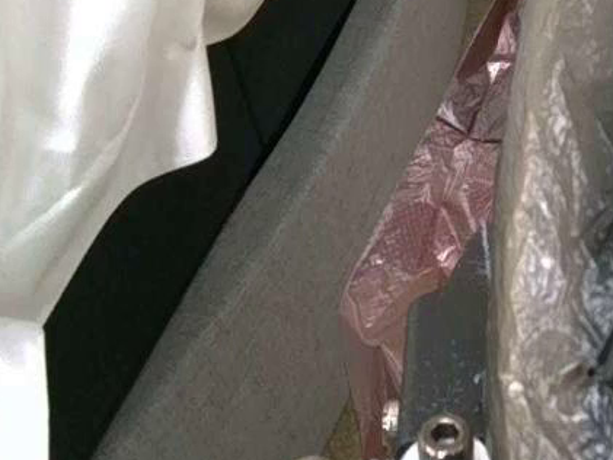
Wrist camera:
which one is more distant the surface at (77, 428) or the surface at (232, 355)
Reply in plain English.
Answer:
I think the surface at (232, 355).
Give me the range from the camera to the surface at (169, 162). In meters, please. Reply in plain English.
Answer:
0.384 meters.
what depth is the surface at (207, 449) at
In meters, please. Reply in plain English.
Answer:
Roughly 0.550 meters from the viewpoint.
